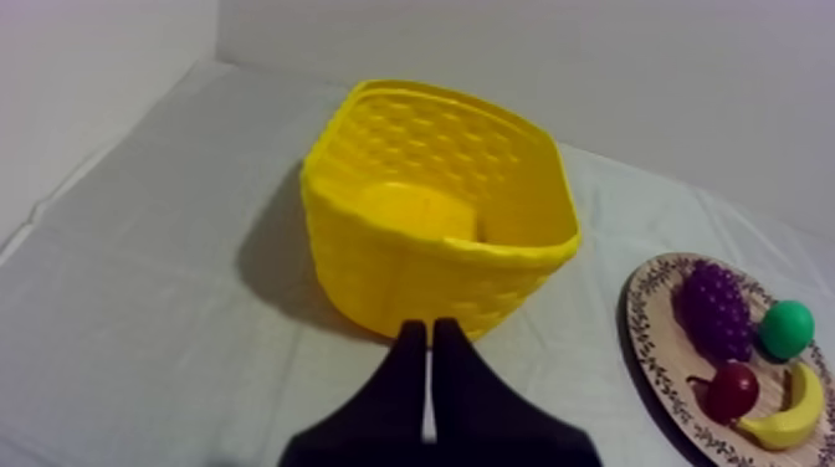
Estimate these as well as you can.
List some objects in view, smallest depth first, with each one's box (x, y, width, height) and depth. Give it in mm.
- yellow toy banana: [737, 363, 88, 87], 312 mm
- red toy cherry: [705, 363, 54, 62], 328 mm
- round patterned plate: [625, 253, 210, 214], 388 mm
- green toy fruit: [758, 301, 56, 58], 397 mm
- purple toy grapes: [678, 261, 76, 100], 402 mm
- yellow plastic basket: [302, 81, 278, 258], 490 mm

